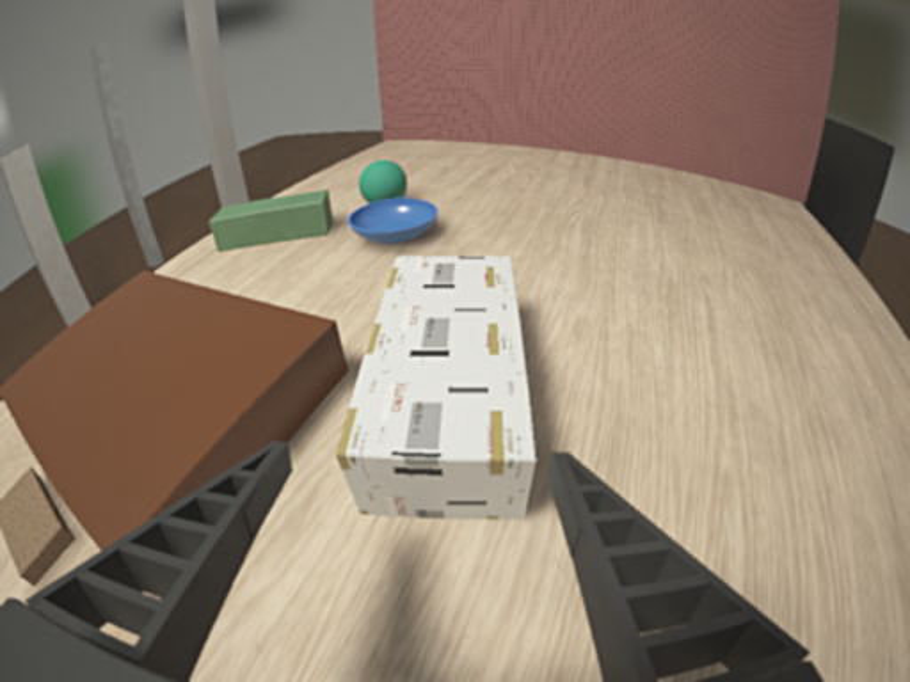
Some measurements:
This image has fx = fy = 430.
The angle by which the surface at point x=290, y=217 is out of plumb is 1 deg.
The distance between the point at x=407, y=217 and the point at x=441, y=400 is 30.4 centimeters.
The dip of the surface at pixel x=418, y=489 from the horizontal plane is 90 deg.
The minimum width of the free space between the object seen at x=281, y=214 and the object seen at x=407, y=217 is 2.8 centimeters.
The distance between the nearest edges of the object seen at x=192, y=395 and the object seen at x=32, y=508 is 1.1 centimeters.
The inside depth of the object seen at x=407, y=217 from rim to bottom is 1.9 centimeters.
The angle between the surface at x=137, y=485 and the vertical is 90 deg.
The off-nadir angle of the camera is 51 deg.
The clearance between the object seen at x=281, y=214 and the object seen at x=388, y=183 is 3.7 centimeters.
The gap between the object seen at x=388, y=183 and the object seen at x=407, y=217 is 1.6 centimeters.
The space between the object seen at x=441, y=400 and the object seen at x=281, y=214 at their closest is 17.8 centimeters.
